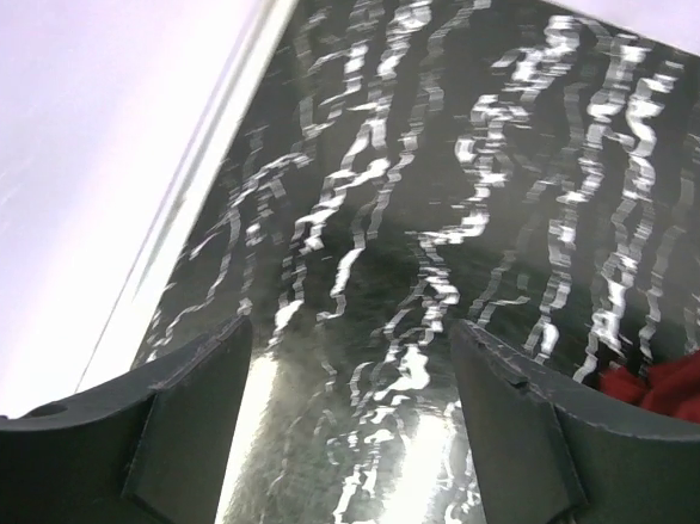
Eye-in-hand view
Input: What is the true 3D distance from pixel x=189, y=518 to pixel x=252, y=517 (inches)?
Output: 13.1
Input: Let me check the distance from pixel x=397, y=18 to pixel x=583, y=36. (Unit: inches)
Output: 7.8
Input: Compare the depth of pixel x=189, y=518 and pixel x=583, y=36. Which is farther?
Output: pixel x=583, y=36
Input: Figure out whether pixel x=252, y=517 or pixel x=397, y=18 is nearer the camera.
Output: pixel x=252, y=517
